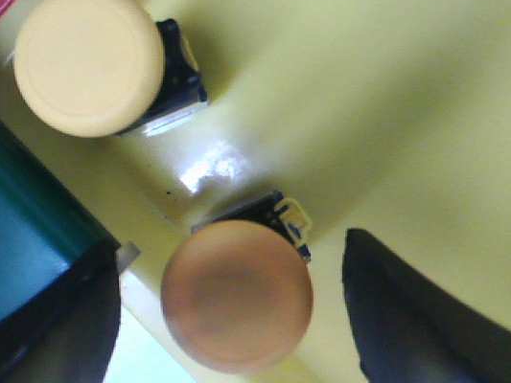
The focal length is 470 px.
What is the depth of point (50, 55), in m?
0.120
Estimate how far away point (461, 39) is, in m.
0.184
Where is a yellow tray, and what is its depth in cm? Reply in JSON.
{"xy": [382, 67], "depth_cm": 18.7}
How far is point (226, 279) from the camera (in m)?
0.113
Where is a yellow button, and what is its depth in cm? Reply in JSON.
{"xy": [237, 295], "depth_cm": 11.2}
